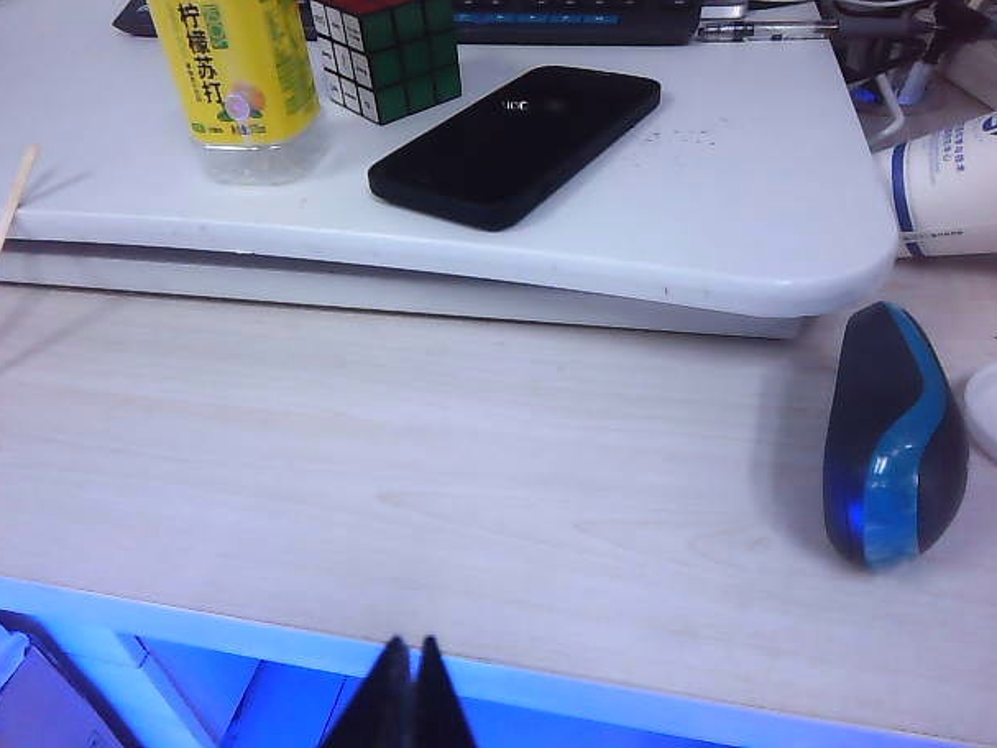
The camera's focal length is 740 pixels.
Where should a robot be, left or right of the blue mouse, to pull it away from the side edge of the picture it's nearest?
Left.
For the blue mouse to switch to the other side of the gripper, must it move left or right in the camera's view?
Left.
